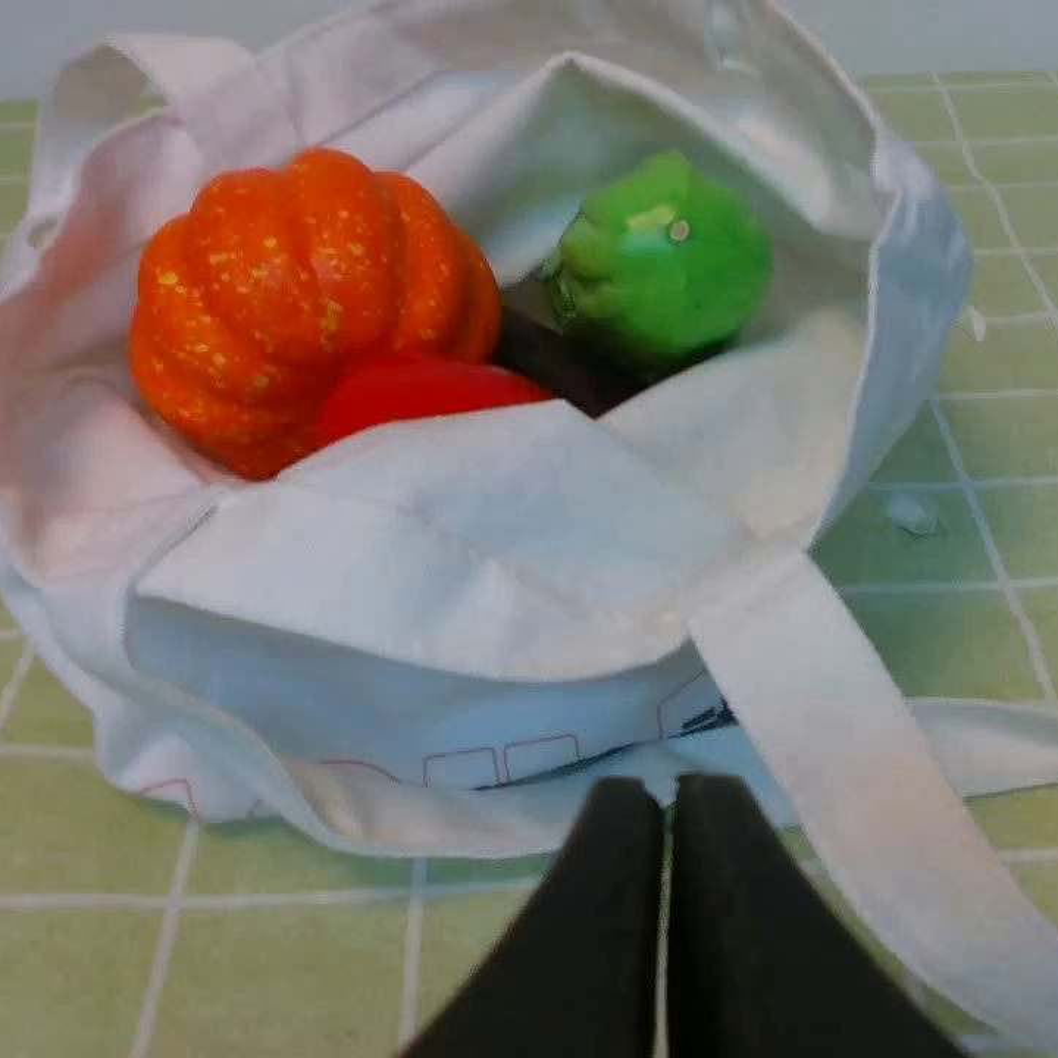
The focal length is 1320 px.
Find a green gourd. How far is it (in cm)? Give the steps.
Pixel: (656, 269)
Endpoints: (602, 351), (720, 184)
Span in the image = sqrt((720 - 602)**2 + (351 - 184)**2) = 204 px
True span ~ 4.6 cm
Distance from the camera = focal length * true span / span in the image = 1320 * 4.6 / 204 = 29.8 cm
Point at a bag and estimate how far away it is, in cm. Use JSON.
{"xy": [401, 637], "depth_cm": 23.2}
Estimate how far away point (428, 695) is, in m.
0.250
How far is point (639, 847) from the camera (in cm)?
9.9
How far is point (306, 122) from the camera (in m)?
0.329
